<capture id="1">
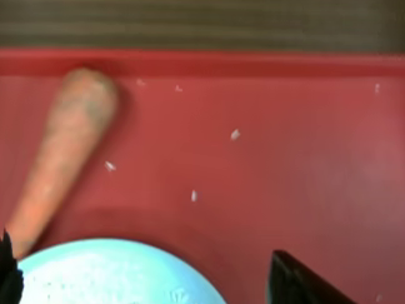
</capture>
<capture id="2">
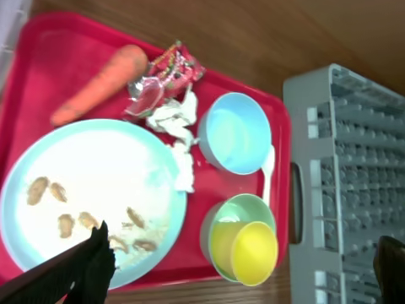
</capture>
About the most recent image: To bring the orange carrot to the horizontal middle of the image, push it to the right.
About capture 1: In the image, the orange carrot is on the left.
